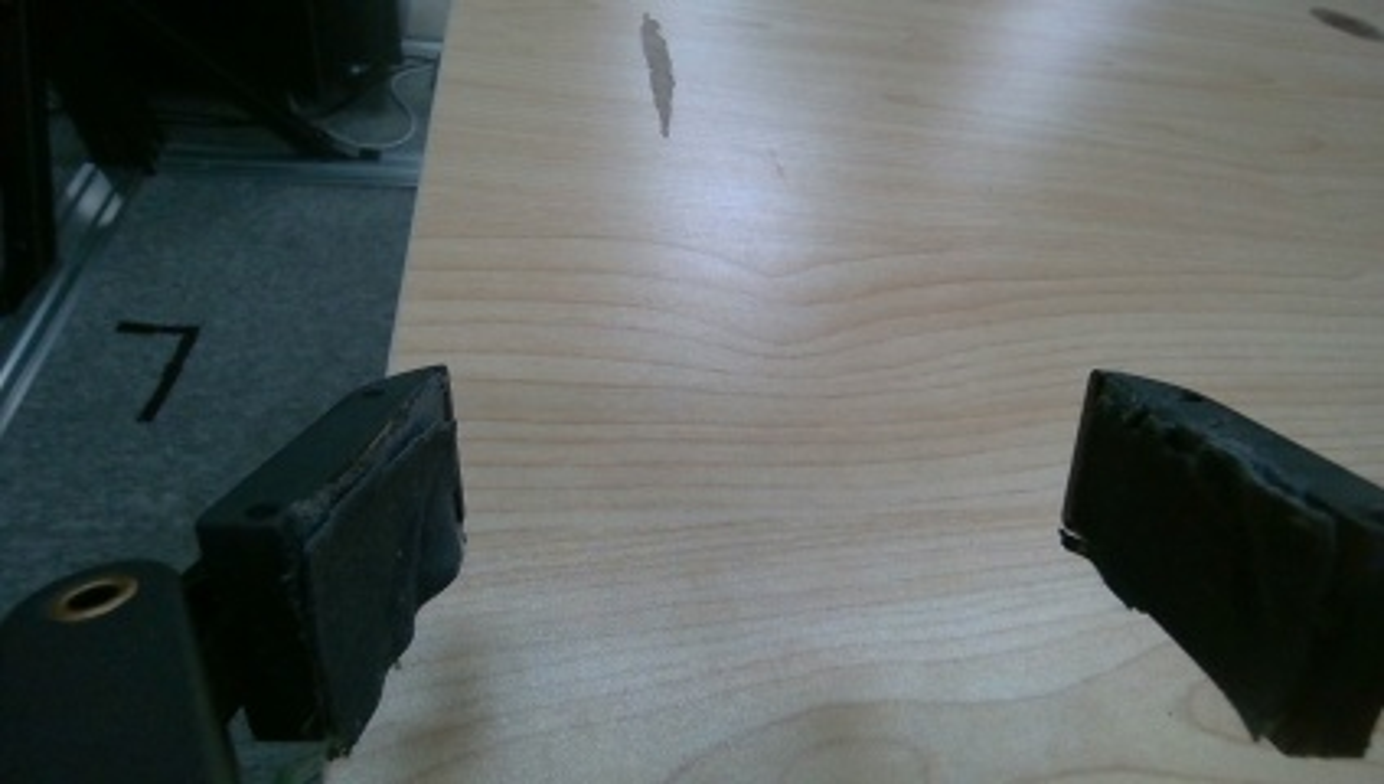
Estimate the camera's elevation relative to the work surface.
11.8 cm
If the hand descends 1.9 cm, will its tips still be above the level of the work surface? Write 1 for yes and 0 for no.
1
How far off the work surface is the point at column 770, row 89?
0.0 cm
